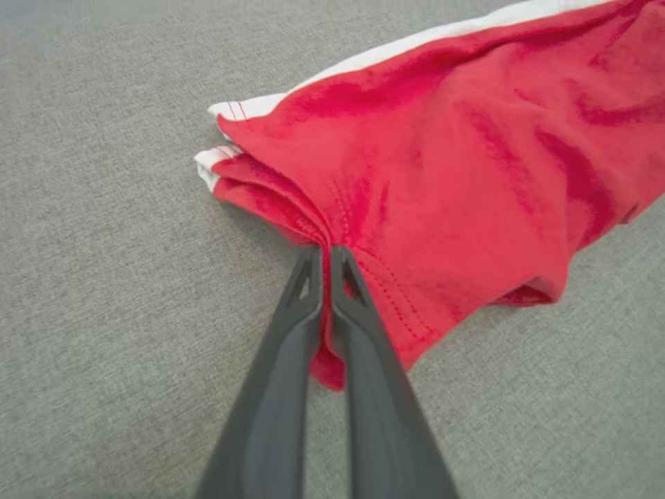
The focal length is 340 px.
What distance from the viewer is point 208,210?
15.0cm

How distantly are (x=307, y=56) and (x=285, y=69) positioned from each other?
0.76 inches

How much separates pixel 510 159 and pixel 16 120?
0.24m

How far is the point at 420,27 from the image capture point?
0.753 ft

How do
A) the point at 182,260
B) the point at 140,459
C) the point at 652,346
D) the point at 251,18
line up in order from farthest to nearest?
the point at 251,18 → the point at 652,346 → the point at 182,260 → the point at 140,459

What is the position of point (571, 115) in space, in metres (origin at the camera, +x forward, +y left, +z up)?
(0.181, -0.128, 0.072)

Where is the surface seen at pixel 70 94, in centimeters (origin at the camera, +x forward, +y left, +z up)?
(16.7, 14.0, 8.3)

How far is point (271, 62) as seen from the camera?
0.645ft

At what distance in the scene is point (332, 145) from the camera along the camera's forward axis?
154mm

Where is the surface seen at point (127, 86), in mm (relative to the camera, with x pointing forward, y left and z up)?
(174, 112, 89)

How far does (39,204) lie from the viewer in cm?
14.0

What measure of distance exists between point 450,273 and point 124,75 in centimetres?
19.8

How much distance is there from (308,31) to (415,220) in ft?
0.53

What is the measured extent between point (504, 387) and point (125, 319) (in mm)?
156

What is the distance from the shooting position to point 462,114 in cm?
15.5

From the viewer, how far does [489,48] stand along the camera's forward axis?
0.619ft

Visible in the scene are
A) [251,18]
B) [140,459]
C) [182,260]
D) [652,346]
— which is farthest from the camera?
[251,18]

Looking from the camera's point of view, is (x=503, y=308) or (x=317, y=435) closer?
(x=317, y=435)

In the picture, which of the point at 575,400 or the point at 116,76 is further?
the point at 116,76

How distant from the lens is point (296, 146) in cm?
14.9

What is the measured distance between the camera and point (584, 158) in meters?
0.15

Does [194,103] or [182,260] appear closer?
[182,260]

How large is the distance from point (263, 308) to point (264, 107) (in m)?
0.10
